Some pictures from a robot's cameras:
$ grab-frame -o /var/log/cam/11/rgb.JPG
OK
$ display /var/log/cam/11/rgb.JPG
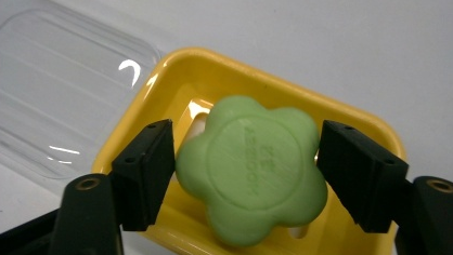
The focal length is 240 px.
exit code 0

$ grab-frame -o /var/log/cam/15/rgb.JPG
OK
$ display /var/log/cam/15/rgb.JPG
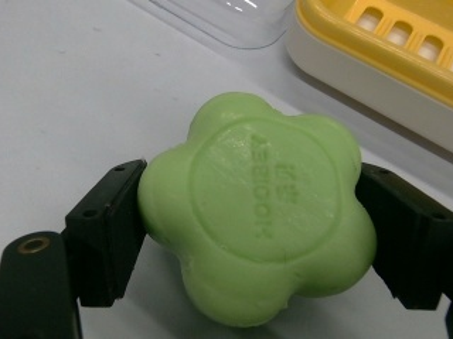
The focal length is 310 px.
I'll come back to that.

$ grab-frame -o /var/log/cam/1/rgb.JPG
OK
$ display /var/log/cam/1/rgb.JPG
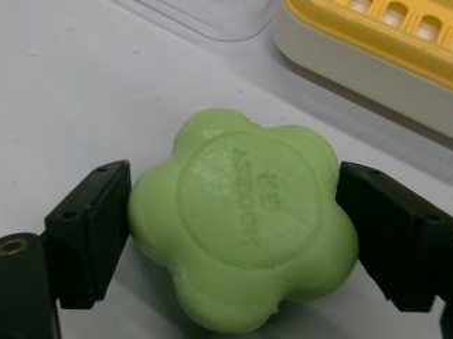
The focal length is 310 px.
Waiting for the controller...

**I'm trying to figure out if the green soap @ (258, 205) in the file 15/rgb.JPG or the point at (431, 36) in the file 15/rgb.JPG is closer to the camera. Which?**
The closer one is the green soap @ (258, 205) in the file 15/rgb.JPG.

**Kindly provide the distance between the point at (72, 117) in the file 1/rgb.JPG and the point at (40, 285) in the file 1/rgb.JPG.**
Close to 3.6 inches.

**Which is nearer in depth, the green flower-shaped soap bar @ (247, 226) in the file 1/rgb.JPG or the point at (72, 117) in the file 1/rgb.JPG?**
That would be the green flower-shaped soap bar @ (247, 226) in the file 1/rgb.JPG.

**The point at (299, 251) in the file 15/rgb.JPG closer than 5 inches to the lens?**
Yes.

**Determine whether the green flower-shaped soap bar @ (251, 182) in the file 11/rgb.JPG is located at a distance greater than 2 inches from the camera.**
Yes.

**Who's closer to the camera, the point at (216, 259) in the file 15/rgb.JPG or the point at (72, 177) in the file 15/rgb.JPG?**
The point at (216, 259) in the file 15/rgb.JPG, I think.

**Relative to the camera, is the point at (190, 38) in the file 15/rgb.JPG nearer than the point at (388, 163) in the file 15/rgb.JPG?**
No.

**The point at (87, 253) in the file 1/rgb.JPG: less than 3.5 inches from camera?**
Yes.

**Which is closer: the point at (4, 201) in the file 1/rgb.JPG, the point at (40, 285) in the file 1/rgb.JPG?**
That would be the point at (40, 285) in the file 1/rgb.JPG.

